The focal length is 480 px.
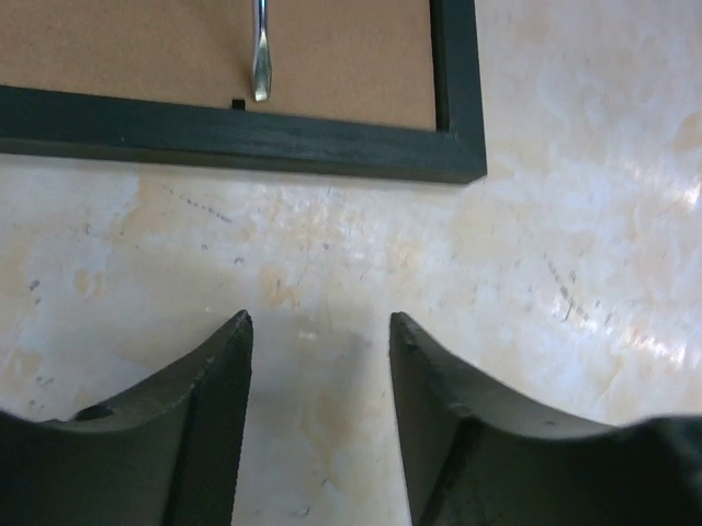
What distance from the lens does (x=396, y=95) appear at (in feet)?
0.567

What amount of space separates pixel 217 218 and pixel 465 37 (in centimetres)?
11.6

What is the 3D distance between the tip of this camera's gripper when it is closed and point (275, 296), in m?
0.020

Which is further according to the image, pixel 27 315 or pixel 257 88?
pixel 257 88

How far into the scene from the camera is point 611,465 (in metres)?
0.041

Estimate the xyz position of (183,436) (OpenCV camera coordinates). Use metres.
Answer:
(-0.027, 0.028, 0.073)

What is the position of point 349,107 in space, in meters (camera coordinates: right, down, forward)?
(-0.001, -0.055, 0.167)

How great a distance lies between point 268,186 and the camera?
0.161 metres

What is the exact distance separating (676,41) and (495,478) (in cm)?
26.8

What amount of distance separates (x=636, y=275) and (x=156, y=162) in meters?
0.200

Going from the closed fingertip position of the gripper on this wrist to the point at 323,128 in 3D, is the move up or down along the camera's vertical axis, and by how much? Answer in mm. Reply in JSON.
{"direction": "up", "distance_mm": 64}

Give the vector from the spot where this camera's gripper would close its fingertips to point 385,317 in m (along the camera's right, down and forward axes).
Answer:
(0.021, 0.000, 0.020)

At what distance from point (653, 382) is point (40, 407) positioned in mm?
230

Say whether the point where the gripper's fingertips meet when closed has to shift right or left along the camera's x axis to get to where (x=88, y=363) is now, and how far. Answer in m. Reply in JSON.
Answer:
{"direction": "left", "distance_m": 0.069}

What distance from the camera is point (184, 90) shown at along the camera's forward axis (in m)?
0.148

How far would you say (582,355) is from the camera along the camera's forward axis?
0.196m

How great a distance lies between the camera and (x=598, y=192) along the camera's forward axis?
211mm

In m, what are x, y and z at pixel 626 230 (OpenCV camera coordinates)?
(0.120, -0.014, 0.213)

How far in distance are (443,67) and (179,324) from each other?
0.132m

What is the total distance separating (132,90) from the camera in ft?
0.469

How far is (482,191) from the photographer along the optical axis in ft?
0.626

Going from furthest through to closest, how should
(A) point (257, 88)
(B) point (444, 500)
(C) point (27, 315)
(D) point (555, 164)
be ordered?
(D) point (555, 164) > (A) point (257, 88) > (C) point (27, 315) > (B) point (444, 500)

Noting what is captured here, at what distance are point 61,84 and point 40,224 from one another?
42mm

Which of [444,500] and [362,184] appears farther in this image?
[362,184]

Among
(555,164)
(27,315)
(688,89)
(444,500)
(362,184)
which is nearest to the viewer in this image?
(444,500)

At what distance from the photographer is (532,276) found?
19.3 cm

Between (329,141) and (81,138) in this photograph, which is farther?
(329,141)
